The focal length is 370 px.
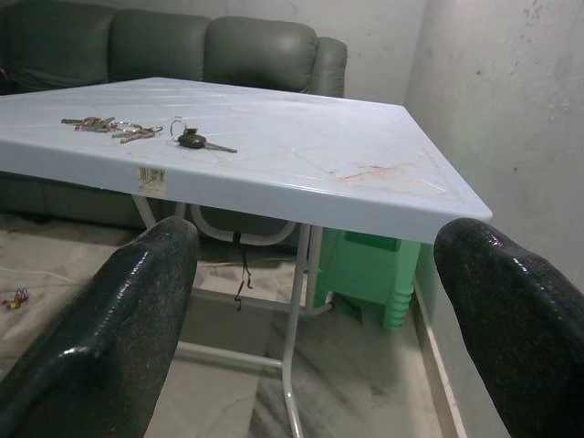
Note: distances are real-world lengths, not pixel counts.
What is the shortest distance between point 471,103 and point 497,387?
3.863ft

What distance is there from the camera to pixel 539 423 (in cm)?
6.5

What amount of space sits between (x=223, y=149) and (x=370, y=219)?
0.701ft

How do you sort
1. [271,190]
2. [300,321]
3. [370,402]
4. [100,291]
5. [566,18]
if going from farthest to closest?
1. [300,321]
2. [370,402]
3. [566,18]
4. [271,190]
5. [100,291]

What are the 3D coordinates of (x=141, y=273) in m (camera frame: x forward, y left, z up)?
(0.069, 0.028, -0.011)

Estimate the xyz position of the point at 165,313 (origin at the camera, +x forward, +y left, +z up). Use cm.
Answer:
(7.6, 2.6, -2.0)

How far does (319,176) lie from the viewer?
43.2 centimetres

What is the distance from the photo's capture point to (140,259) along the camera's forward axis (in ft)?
0.236

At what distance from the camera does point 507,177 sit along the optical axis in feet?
2.699

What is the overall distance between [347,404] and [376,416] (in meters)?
0.077

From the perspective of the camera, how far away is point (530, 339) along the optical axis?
6.5cm

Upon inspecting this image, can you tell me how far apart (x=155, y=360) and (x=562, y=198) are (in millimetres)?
754

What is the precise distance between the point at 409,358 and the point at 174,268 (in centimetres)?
120.1

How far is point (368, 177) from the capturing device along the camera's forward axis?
446 millimetres

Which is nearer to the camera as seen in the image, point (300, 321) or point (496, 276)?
point (496, 276)

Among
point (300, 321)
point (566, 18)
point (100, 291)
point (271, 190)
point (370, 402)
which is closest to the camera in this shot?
point (100, 291)

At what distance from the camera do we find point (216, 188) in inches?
16.07

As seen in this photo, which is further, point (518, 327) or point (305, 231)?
point (305, 231)

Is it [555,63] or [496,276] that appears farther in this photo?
[555,63]

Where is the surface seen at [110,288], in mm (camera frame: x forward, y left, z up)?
(64, 31, -13)

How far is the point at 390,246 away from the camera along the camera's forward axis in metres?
1.140

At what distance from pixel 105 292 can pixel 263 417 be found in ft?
3.227

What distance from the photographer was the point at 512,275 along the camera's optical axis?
71mm
